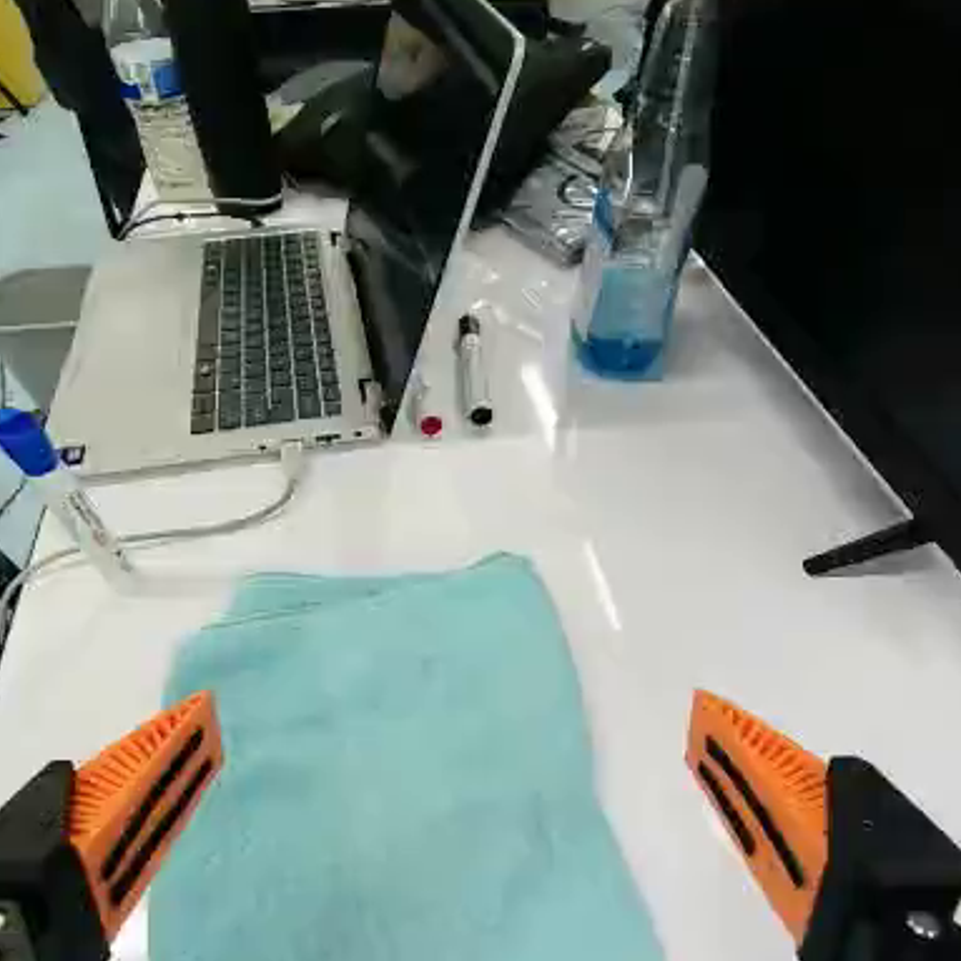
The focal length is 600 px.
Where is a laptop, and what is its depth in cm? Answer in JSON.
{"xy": [252, 342], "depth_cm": 45.0}
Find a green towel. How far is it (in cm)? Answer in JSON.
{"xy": [407, 957], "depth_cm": 21.9}
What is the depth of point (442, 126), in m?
0.328
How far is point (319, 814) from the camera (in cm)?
24.8
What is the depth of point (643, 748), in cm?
27.6
